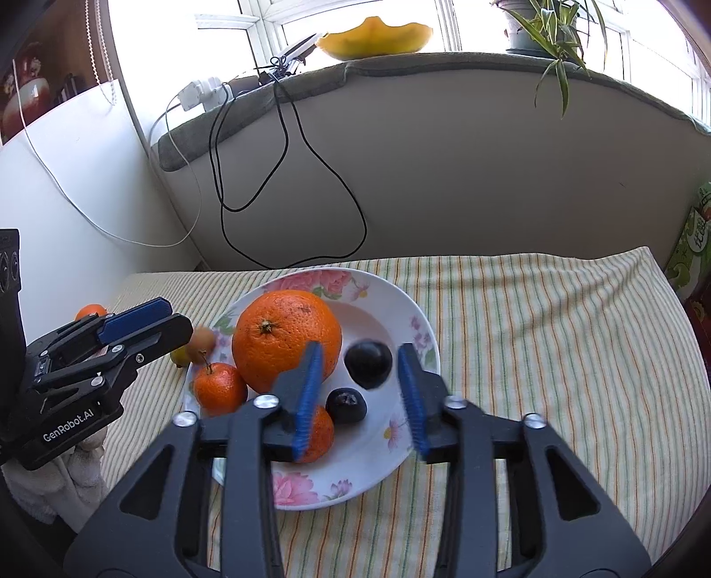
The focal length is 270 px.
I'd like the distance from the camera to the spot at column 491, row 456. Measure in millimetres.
around 51 millimetres
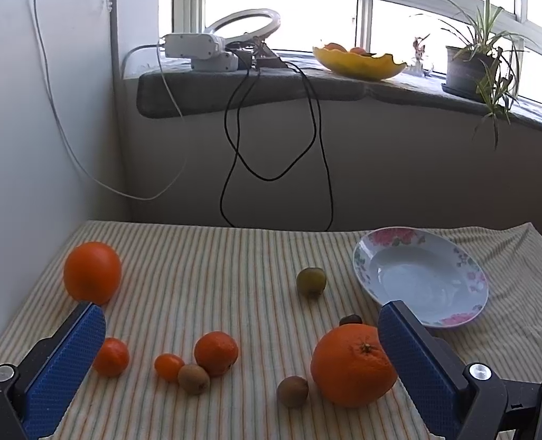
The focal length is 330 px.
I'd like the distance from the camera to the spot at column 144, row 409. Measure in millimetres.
around 217 millimetres
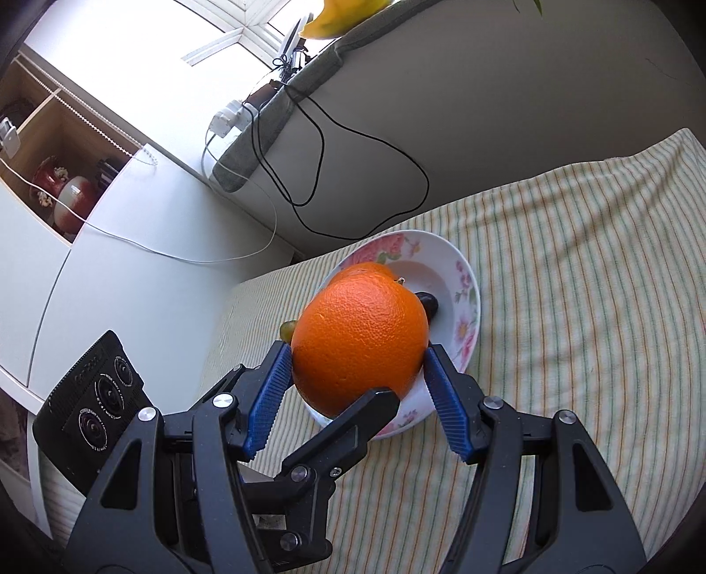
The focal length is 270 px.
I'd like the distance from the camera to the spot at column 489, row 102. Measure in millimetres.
around 293 millimetres
